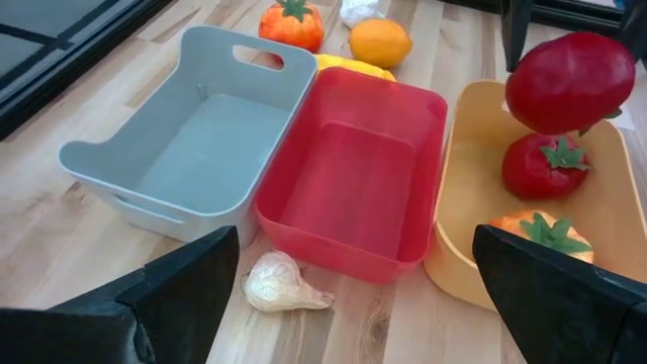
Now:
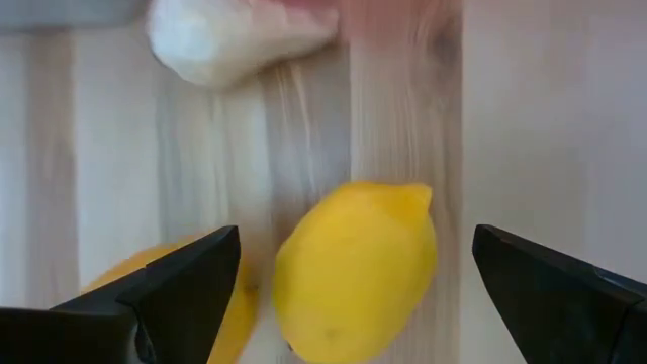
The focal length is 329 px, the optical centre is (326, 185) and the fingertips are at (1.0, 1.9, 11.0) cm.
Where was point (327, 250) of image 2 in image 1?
out of view
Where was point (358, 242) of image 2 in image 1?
out of view
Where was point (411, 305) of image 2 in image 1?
out of view
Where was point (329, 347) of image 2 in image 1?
out of view
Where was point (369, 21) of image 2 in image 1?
[346, 306]
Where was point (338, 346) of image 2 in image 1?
out of view
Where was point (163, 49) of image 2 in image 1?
[252, 290]
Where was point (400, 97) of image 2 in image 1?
[352, 351]
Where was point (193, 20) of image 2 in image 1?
[274, 284]
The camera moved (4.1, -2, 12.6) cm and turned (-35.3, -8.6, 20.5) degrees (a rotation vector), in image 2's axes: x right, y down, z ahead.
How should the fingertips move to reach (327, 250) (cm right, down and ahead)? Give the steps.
In image 1: out of view, so can't triangulate
Depth ≈ 10.2 cm
Right of the camera = (x − centre x) × depth ÷ focal length = (327 − 326) × 10.2 ÷ 329 = 0.0 cm
Down from the camera = (y − centre y) × depth ÷ focal length = (250 − 185) × 10.2 ÷ 329 = 2.0 cm
From the fingertips = (right, down, depth) − fingertips = (0.0, 2.0, 10.2) − (1.0, 1.9, 11.0) = (-1.0, 0.1, -0.8) cm
Between the fingers? yes
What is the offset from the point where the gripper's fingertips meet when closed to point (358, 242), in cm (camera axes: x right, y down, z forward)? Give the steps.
In image 1: out of view, so can't triangulate
Depth ≈ 10.0 cm
Right of the camera = (x − centre x) × depth ÷ focal length = (358 − 326) × 10.0 ÷ 329 = 1.0 cm
Down from the camera = (y − centre y) × depth ÷ focal length = (242 − 185) × 10.0 ÷ 329 = 1.7 cm
From the fingertips = (right, down, depth) − fingertips = (1.0, 1.7, 10.0) − (1.0, 1.9, 11.0) = (0.0, -0.2, -1.0) cm
Between the fingers? yes
